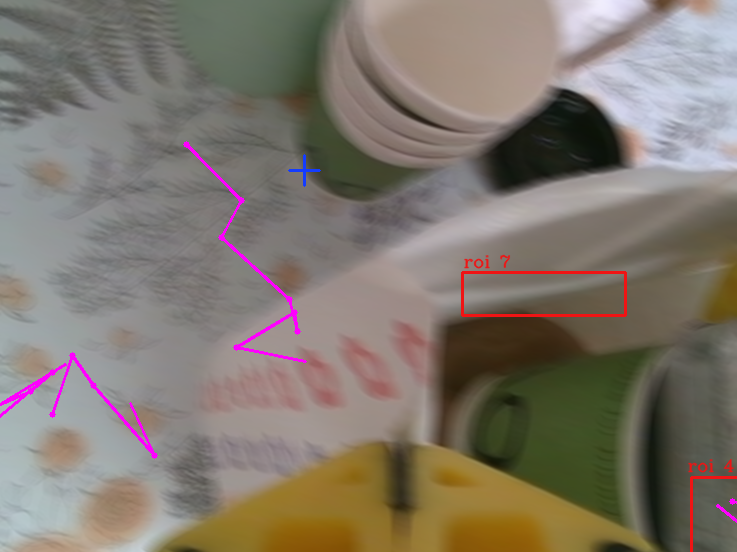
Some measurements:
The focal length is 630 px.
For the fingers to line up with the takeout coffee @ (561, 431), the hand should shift 5.0 cm right.
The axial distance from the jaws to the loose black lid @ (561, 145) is 34.1 cm.
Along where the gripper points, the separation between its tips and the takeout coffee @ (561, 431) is 7.8 cm.
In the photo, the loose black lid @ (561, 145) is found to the right of the gripper.
